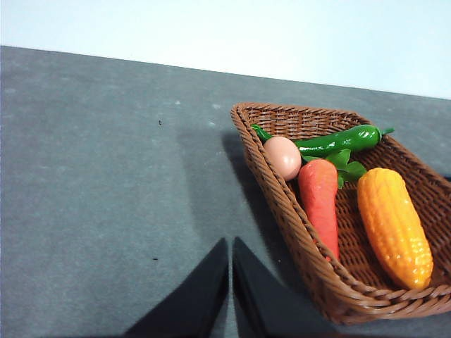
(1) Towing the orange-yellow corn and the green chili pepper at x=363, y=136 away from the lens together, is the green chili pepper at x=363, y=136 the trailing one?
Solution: No.
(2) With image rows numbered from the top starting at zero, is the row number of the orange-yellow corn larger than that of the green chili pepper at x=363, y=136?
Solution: Yes.
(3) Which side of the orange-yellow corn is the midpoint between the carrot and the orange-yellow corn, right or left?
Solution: Left.
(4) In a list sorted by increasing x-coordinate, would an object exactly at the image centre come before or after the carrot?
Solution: Before.
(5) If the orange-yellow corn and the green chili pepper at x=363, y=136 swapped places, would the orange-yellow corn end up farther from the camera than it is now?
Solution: Yes.
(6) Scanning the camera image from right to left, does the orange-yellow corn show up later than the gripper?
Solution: No.
